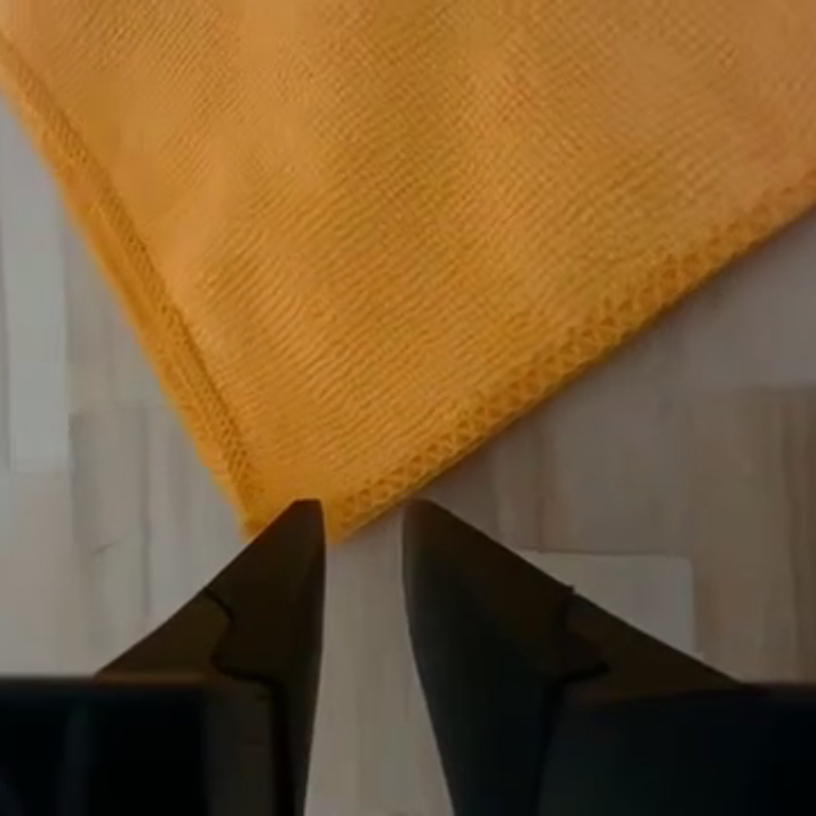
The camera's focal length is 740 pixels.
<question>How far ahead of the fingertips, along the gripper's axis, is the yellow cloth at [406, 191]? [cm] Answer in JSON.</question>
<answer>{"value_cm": 3.9}</answer>
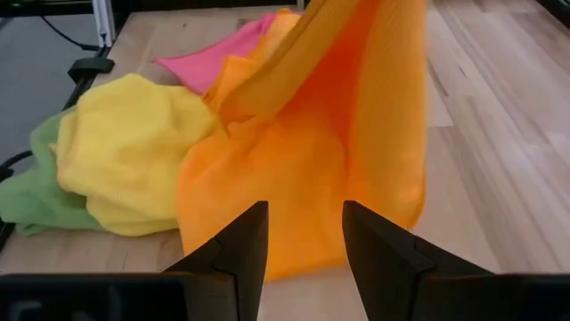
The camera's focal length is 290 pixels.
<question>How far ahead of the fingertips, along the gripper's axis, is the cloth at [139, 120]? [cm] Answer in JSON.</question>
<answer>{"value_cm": 18.0}</answer>
